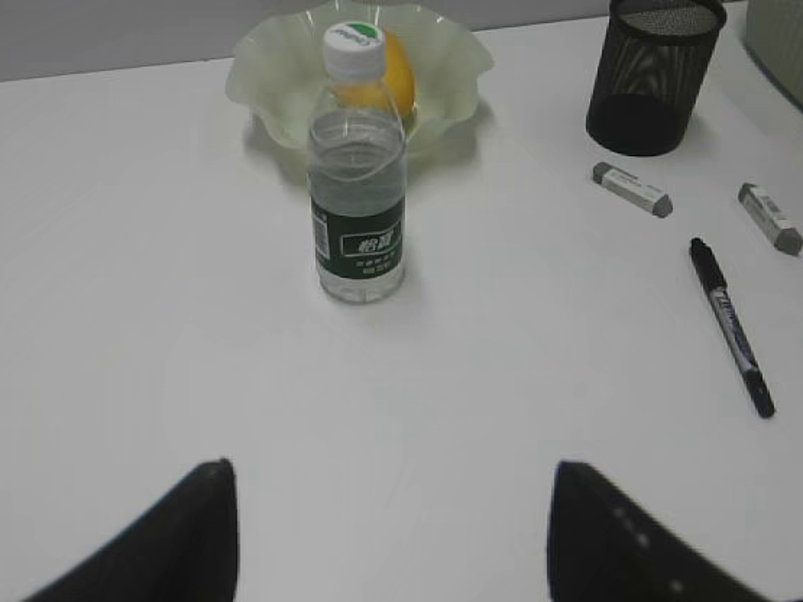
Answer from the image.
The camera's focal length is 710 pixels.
Prompt: If the image is rotated 180 degrees, which side of the bottle seen at (356, 143) does the black pen seen at (700, 253) end up on: left or right?
Response: Left.

Prompt: Which way should a wrist camera swing, left or right, to re-center its view from the bottle seen at (356, 143) to the black pen seen at (700, 253)?
Response: Right.

